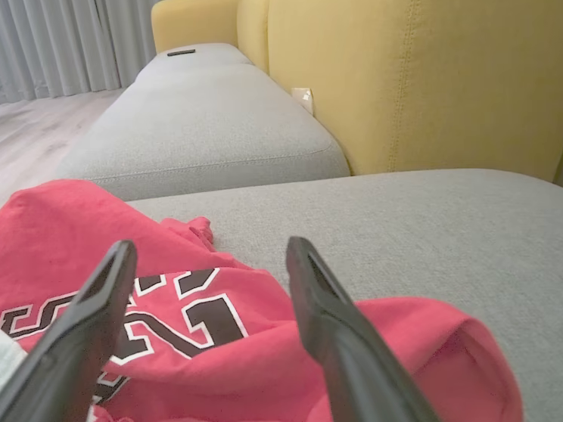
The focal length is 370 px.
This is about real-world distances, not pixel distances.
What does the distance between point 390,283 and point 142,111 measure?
748 mm

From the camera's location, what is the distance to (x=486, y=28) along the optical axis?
1.799 feet

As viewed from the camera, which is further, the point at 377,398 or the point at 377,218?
the point at 377,218

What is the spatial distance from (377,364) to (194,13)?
2.901 m

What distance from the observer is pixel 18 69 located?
3.128 metres

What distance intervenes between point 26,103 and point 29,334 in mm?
3842

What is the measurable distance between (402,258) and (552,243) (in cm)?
12.6

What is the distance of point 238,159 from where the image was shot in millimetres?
644

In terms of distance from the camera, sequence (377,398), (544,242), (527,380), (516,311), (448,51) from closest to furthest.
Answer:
(377,398) < (527,380) < (516,311) < (544,242) < (448,51)

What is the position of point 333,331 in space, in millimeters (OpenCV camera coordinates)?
(10, 25, 79)

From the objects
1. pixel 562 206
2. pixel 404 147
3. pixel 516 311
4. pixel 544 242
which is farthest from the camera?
pixel 404 147

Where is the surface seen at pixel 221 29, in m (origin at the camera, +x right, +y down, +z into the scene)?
(-0.418, -1.266, 2.596)

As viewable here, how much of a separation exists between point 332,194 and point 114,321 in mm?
359

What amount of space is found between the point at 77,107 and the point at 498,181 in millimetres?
3061

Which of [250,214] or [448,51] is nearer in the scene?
[250,214]

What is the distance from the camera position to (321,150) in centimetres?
69.5

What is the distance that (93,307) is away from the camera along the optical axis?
0.075m

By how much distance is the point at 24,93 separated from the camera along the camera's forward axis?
3236 millimetres

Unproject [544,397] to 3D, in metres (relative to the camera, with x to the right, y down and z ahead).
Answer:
(0.133, 0.095, 0.211)

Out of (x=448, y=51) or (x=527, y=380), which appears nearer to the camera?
(x=527, y=380)

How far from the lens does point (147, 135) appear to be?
696mm

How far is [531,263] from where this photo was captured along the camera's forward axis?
312mm

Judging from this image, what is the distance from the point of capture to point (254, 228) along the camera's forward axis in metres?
0.347
